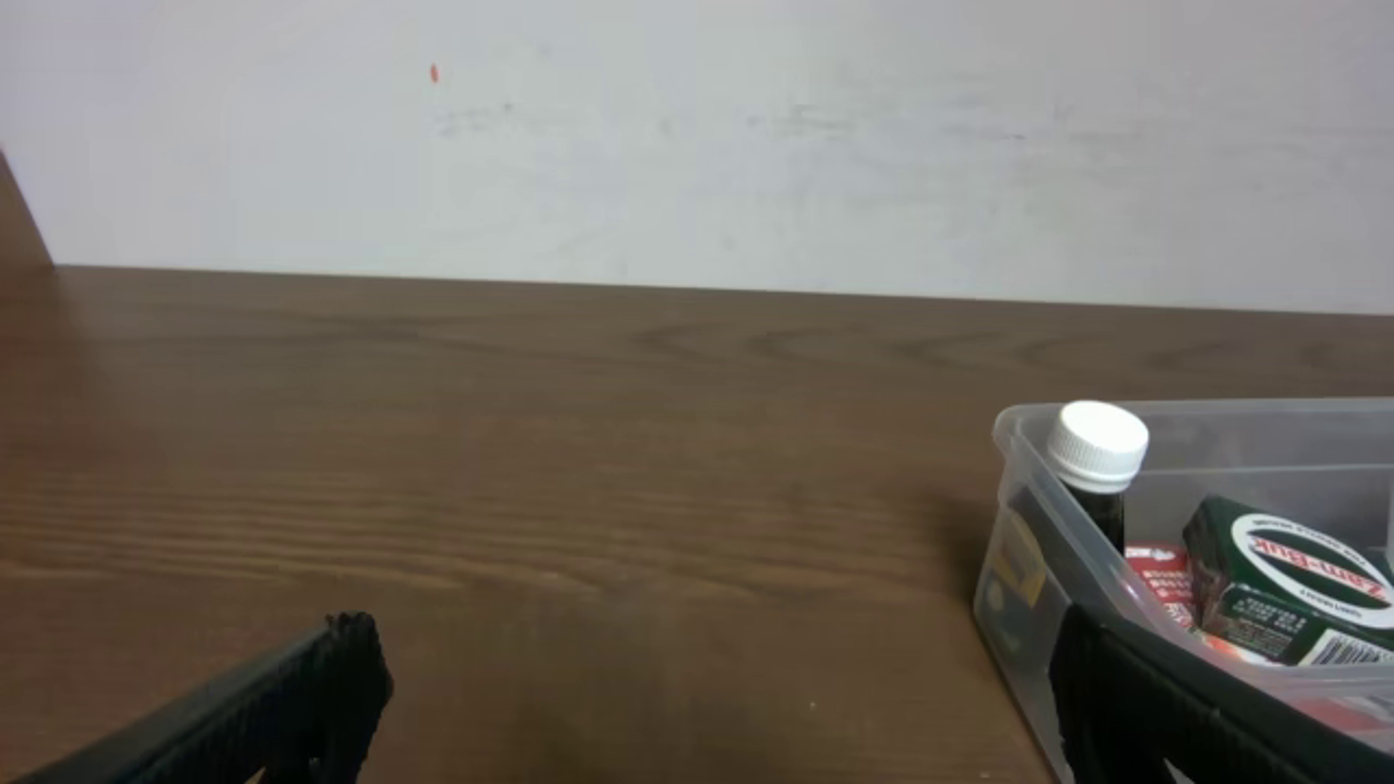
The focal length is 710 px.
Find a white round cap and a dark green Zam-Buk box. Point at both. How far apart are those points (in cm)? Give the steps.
White round cap: pixel (1096, 447), depth ~ 24.0 cm
Dark green Zam-Buk box: pixel (1294, 597), depth ~ 24.7 cm
Gap in the image plane ~ 9.2 cm
Depth gap = 24.7 - 24.0 = 0.7 cm
Total distance = sqrt(gap in the image plane**2 + depth gap**2) = sqrt(9.2**2 + 0.7**2) = 9.2 cm
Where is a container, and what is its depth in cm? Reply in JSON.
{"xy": [1294, 456], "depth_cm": 31.0}
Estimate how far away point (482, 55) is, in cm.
51.9
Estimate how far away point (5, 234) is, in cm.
56.2
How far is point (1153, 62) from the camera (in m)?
0.527
